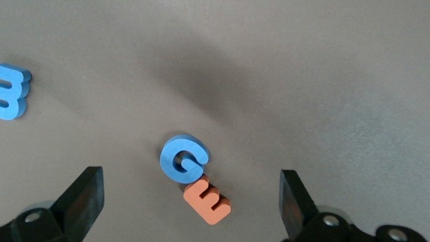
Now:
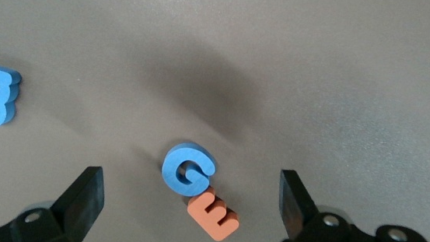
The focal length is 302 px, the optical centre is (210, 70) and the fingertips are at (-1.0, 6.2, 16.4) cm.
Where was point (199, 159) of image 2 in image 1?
[193, 150]
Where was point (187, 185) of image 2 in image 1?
[182, 173]
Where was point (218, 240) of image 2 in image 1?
[212, 224]
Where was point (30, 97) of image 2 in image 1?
[40, 93]
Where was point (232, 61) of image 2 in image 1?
[224, 59]
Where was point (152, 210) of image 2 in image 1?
[151, 196]
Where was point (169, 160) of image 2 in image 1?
[166, 150]
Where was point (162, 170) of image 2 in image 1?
[160, 160]
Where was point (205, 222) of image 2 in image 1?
[200, 207]
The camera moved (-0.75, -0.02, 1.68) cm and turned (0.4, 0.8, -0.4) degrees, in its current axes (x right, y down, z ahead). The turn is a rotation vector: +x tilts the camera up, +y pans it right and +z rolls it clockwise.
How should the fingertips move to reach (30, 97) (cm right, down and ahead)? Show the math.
Same point in image 1: (40, 93)
Lens distortion: small
With the camera's turn undone = (40, 93) rotated by (-0.4, -0.8, 0.4) degrees = (34, 94)
Disparity in x = 34 - 30 = 4 px, too small to triangulate
Estimated depth ≈ 19.0 cm
Right of the camera = (x - centre x) · depth / focal length = (30 - 210) · 19.0 / 302 = -11.3 cm
Down from the camera = (y - centre y) · depth / focal length = (97 - 70) · 19.0 / 302 = 1.7 cm
From the fingertips = (right, down, depth) - fingertips = (-11.3, 1.7, 19.0) - (-1.0, 6.2, 16.4) = (-10.3, -4.5, 2.6) cm
Between the fingers? no
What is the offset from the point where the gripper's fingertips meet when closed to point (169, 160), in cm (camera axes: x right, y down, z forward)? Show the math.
Same point in image 1: (166, 150)
Lens distortion: small
With the camera's turn undone = (166, 150) rotated by (-0.4, -0.8, 0.4) degrees = (161, 152)
Disparity in x = 161 - 169 = -8 px, too small to triangulate
Estimated depth ≈ 18.7 cm
Right of the camera = (x - centre x) · depth / focal length = (169 - 210) · 18.7 / 302 = -2.5 cm
Down from the camera = (y - centre y) · depth / focal length = (160 - 70) · 18.7 / 302 = 5.6 cm
From the fingertips = (right, down, depth) - fingertips = (-2.5, 5.6, 18.7) - (-1.0, 6.2, 16.4) = (-1.5, -0.6, 2.3) cm
Between the fingers? no
